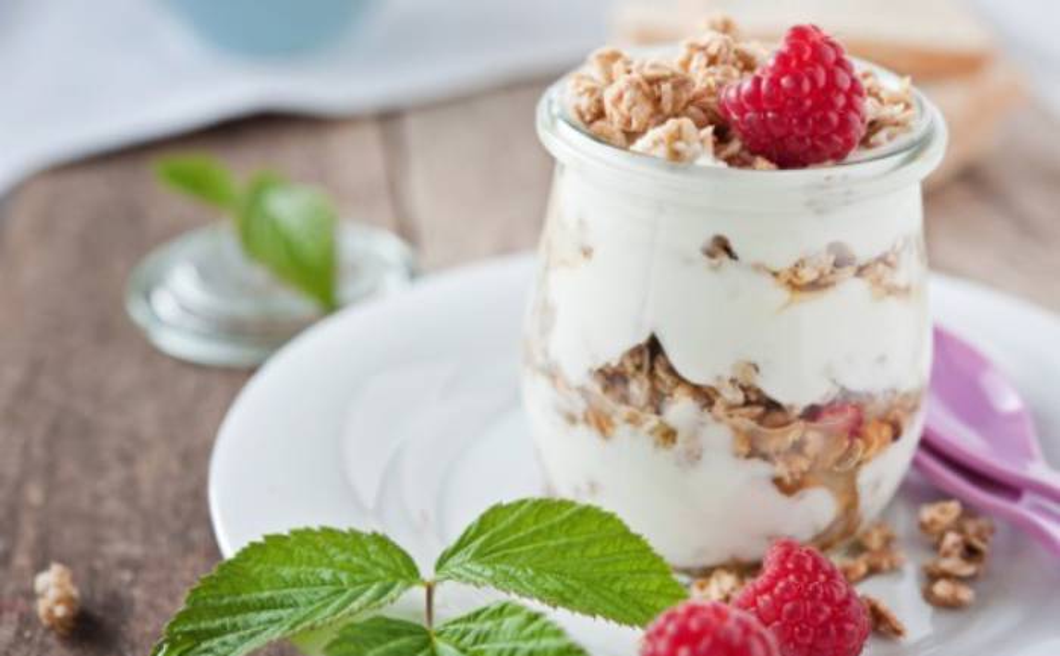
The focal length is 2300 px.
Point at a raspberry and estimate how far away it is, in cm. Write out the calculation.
Position in the image: (800, 102)
Edge pixels: (742, 140), (853, 65)
Apparent span = √((853 − 742)² + (140 − 65)²) = 134 px
True span ≈ 2.0 cm
Depth = focal length × true span / apparent span = 2300 × 2.0 / 134 = 34.3 cm
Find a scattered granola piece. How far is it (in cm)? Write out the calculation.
Position in the image: (954, 552)
Edge pixels: (951, 606), (956, 502)
Apparent span = √((956 − 951)² + (606 − 502)²) = 104 px
True span ≈ 1.7 cm
Depth = focal length × true span / apparent span = 2300 × 1.7 / 104 = 37.6 cm
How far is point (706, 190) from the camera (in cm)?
34.0
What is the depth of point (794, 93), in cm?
33.6
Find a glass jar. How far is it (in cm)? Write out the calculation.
Position in the image: (729, 340)
Edge pixels: (606, 503), (919, 99)
Apparent span = √((919 − 606)² + (503 − 99)²) = 511 px
True span ≈ 7.9 cm
Depth = focal length × true span / apparent span = 2300 × 7.9 / 511 = 35.6 cm
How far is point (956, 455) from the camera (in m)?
0.398
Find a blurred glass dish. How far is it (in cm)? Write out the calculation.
Position in the image: (244, 294)
Edge pixels: (129, 312), (414, 264)
Apparent span = √((414 − 129)² + (312 − 264)²) = 289 px
True span ≈ 6.3 cm
Depth = focal length × true span / apparent span = 2300 × 6.3 / 289 = 50.1 cm
